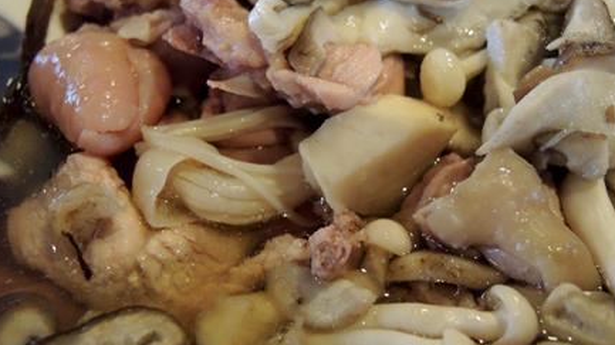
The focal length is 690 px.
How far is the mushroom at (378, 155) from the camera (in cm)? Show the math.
Edge pixels: (334, 211), (448, 112)
Physical size ≈ 4.5 cm
Size in pixels = √((448 - 334)² + (211 - 112)²) = 151 px
Depth = focal length × physical size / size in pixels = 690 × 4.5 / 151 = 20.6 cm
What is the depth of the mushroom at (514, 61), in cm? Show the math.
Edge pixels: (510, 19), (507, 112)
Physical size ≈ 3.2 cm
Size in pixels = √((510 - 507)² + (112 - 19)²) = 93 px
Depth = focal length × physical size / size in pixels = 690 × 3.2 / 93 = 23.7 cm
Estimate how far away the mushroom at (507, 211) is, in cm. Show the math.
Edge pixels: (488, 154), (595, 290)
Physical size ≈ 4.9 cm
Size in pixels = √((595 - 488)² + (290 - 154)²) = 173 px
Depth = focal length × physical size / size in pixels = 690 × 4.9 / 173 = 19.5 cm
